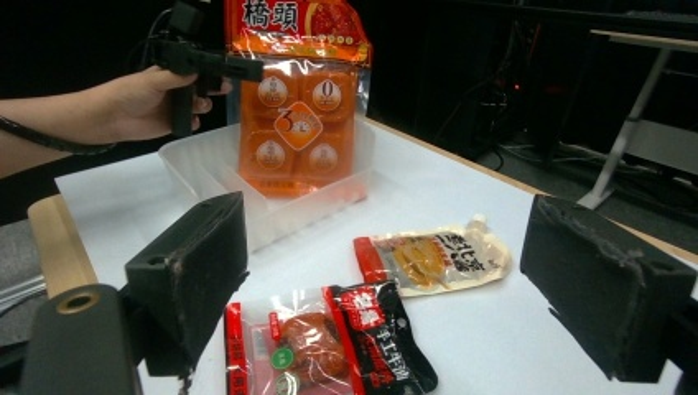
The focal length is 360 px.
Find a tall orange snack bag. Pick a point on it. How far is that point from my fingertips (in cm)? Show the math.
Where the fingertips would meet: pixel (376, 218), depth ≈ 11.2 cm
Tall orange snack bag: pixel (302, 35), depth ≈ 44.5 cm
Ahead = object depth − fingertip depth = 44.5 − 11.2 = 33.3 cm
Right of the fingertips ≈ -6.6 cm
Down from the fingertips ≈ -20.8 cm
Distance = √(ahead² + right² + down²) = √(33.3² + (-6.6)² + (-20.8)²) = 39.8 cm
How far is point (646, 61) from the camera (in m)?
1.54
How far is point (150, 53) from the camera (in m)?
0.40
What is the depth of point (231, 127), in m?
0.46
